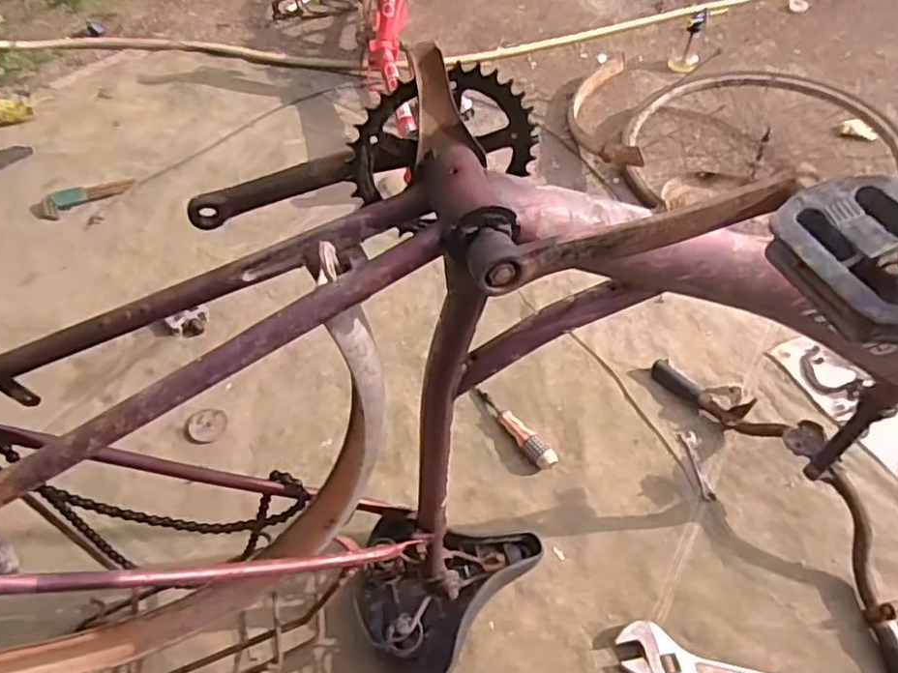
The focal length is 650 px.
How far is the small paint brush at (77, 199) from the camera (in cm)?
125.8
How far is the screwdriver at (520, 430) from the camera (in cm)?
101.7
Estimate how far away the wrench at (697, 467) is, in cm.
101.6
